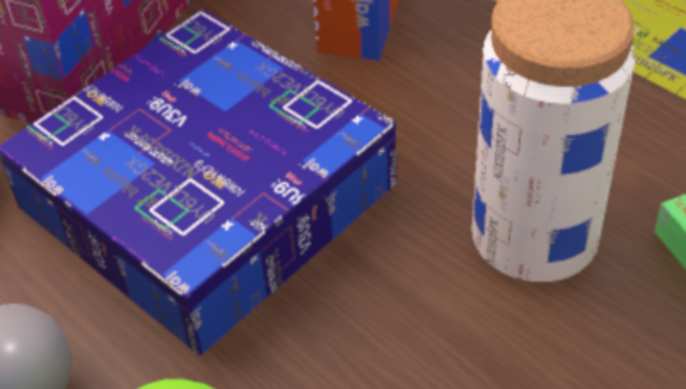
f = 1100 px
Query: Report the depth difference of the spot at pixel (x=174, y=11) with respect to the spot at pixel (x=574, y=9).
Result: By about 24.1 centimeters.
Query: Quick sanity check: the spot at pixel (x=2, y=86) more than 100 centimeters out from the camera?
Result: No.
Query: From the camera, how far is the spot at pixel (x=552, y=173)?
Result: Roughly 50.9 centimeters from the viewpoint.
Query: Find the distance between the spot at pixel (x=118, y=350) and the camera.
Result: Roughly 55.9 centimeters from the viewpoint.
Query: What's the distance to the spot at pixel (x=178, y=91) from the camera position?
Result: It's about 61.2 centimeters away.
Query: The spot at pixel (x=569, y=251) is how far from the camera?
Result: It's about 55.4 centimeters away.
